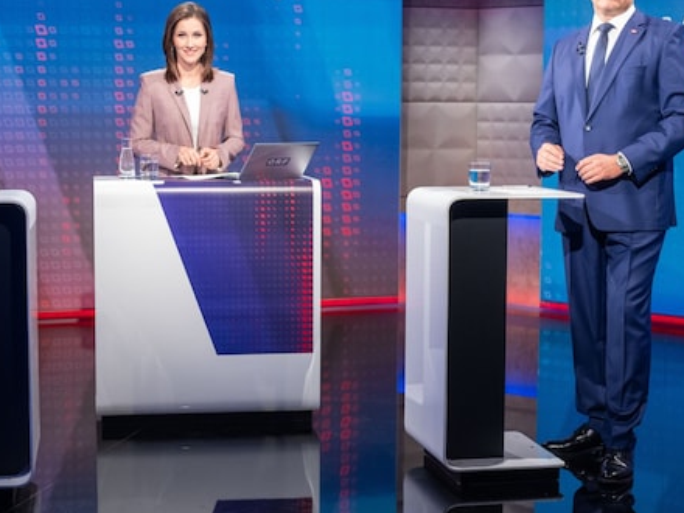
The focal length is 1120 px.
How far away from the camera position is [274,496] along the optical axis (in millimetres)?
3605

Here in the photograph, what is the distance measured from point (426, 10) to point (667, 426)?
379 centimetres

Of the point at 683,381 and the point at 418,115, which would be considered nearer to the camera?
the point at 683,381

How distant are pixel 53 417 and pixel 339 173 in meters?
2.90

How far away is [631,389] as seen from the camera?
12.7ft

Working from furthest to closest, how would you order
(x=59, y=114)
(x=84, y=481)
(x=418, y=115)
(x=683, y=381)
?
(x=418, y=115) > (x=59, y=114) > (x=683, y=381) > (x=84, y=481)

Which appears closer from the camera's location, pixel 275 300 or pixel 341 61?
pixel 275 300

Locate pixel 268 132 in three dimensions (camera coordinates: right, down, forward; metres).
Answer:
(-0.45, -0.75, 6.75)

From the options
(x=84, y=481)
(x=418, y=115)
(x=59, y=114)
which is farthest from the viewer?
(x=418, y=115)

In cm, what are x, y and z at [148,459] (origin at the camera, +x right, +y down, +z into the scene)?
(-70, 73, 400)

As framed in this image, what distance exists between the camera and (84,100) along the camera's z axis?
6386 millimetres

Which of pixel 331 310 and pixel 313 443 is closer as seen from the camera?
pixel 313 443

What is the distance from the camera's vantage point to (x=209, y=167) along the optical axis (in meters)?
4.76

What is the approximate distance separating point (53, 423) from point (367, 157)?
10.2 feet

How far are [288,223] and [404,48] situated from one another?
3480 mm

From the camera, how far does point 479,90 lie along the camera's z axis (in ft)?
25.0

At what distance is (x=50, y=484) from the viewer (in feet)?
12.1

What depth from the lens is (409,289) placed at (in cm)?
393

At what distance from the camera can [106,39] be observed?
6373 millimetres

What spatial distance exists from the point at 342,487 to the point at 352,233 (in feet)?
11.1

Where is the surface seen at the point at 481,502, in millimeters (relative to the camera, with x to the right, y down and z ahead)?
(435, 774, 3577)

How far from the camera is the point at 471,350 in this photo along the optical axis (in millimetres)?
3683

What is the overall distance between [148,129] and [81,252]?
5.84ft
